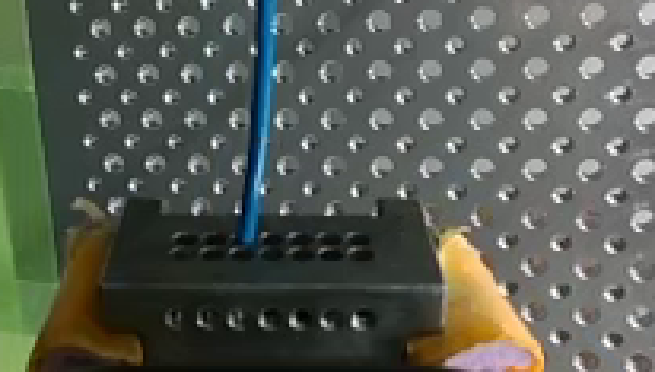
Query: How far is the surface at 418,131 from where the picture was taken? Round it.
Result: I'd estimate 0.39 metres.
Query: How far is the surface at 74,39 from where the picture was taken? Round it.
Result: I'd estimate 0.41 metres.
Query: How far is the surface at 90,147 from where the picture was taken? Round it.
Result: I'd estimate 0.42 metres.
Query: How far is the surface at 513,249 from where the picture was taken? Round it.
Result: I'd estimate 0.40 metres.
